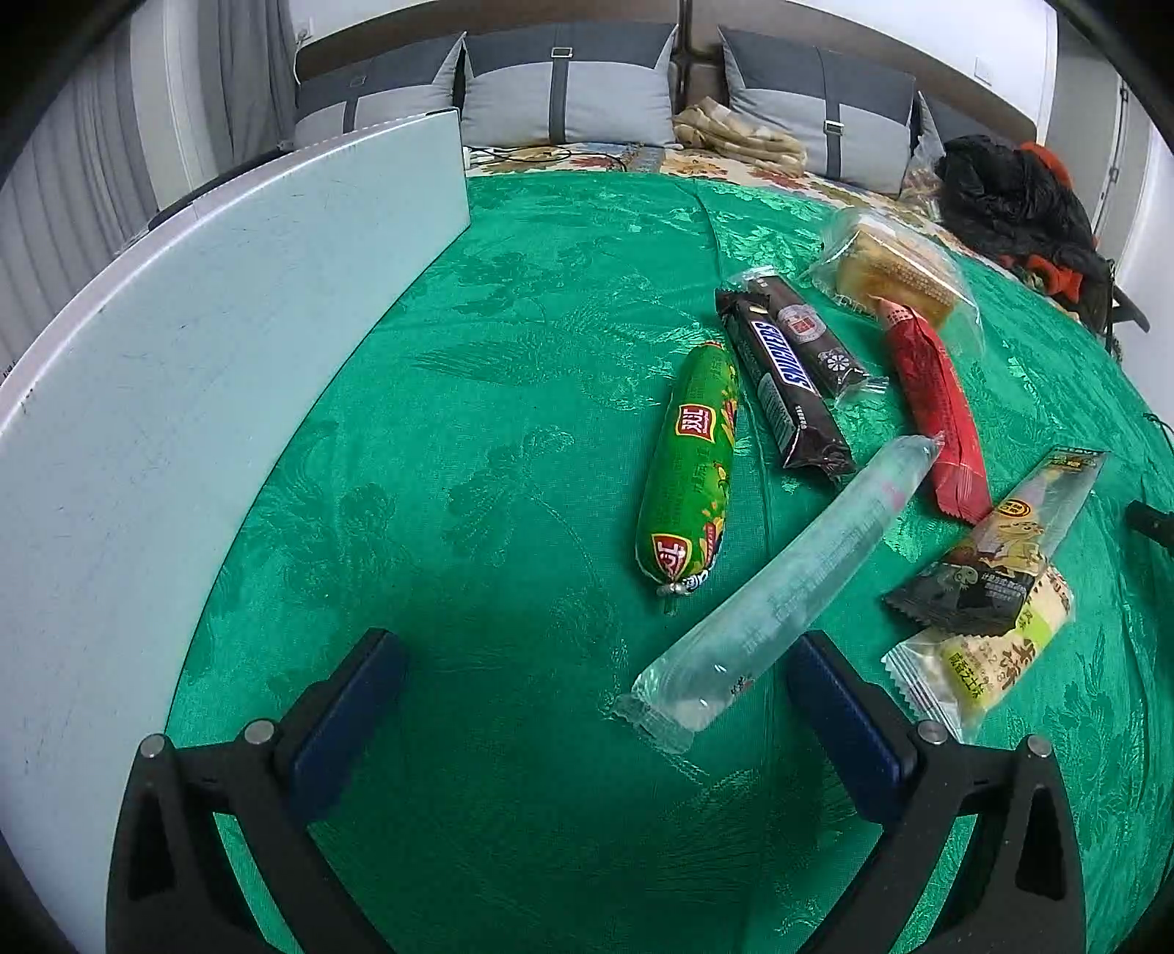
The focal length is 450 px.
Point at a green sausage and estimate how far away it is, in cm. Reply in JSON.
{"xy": [687, 492], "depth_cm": 12.0}
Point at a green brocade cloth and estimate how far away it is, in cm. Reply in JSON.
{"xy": [454, 498], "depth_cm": 14.1}
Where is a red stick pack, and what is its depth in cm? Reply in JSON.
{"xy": [935, 395], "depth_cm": 14.9}
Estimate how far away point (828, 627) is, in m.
0.115
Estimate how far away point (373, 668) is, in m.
0.092
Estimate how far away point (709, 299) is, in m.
0.217
